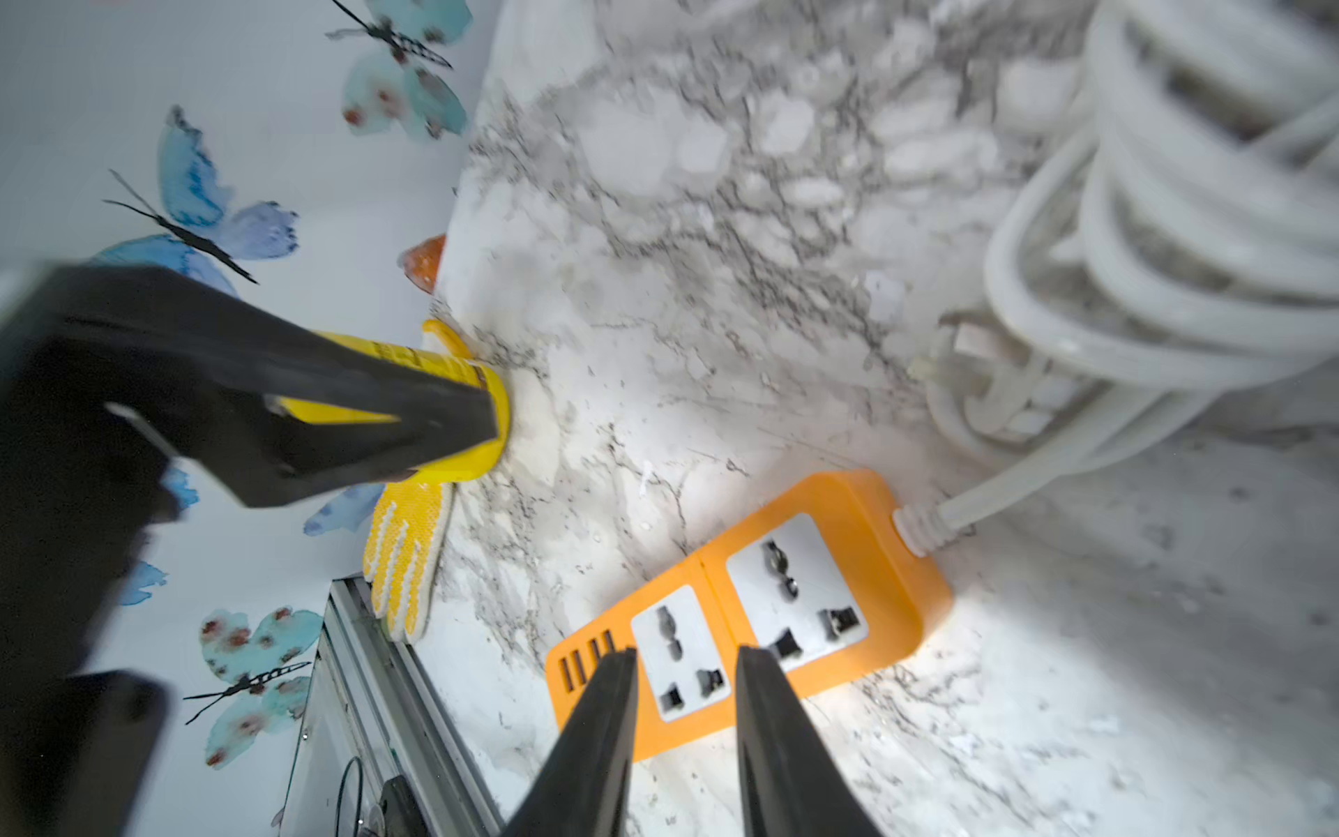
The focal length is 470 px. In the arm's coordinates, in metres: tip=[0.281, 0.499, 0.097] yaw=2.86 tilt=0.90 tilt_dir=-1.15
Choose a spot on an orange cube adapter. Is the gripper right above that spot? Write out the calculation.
Orange cube adapter: pixel (811, 585)
Spot straight below the gripper: (790, 632)
Error right in the image ≈ 0.007 m
Error up in the image ≈ 0.012 m
Image right, in the arm's axes = (cos(yaw), sin(yaw)) = (cos(2.86), sin(2.86)) = (-0.961, 0.278)
Image up, in the arm's axes = (-sin(yaw), cos(yaw)) = (-0.278, -0.961)
Move = error right × image right + error up × image up = 0.007 × (-0.961, 0.278) + 0.012 × (-0.278, -0.961) = (-0.010, -0.010) m
New position = tip + move = (0.281, 0.499) + (-0.010, -0.010) = (0.271, 0.489) m
Distance to move = √((-0.010)² + (-0.010)²) = 0.014 m
Lined up (within 0.02 m)? 0.014 < 0.02, so yes
